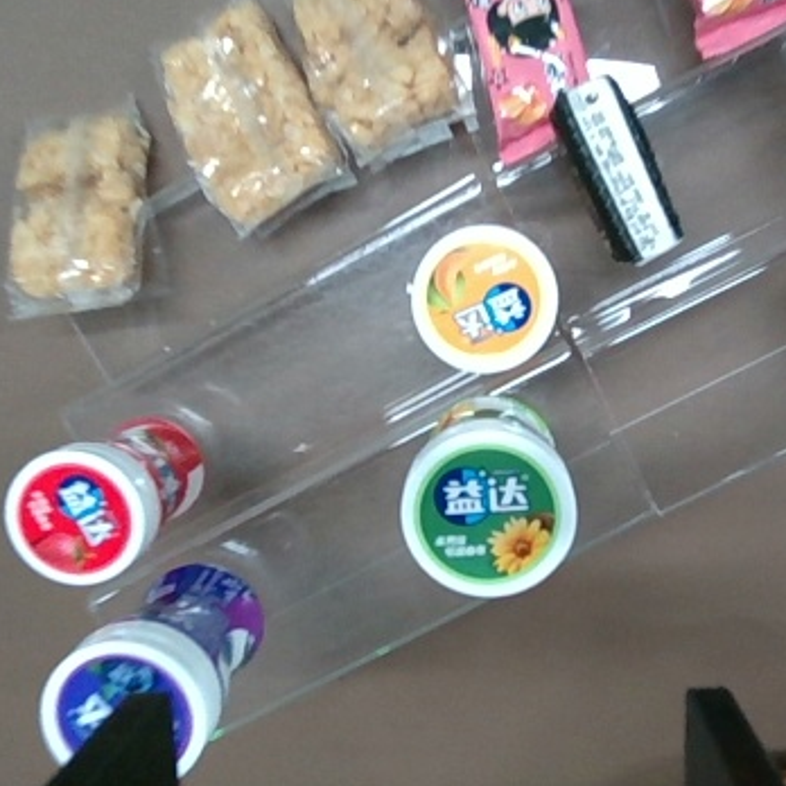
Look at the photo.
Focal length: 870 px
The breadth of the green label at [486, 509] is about 4 centimeters.
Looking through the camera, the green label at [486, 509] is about 27 centimeters away.
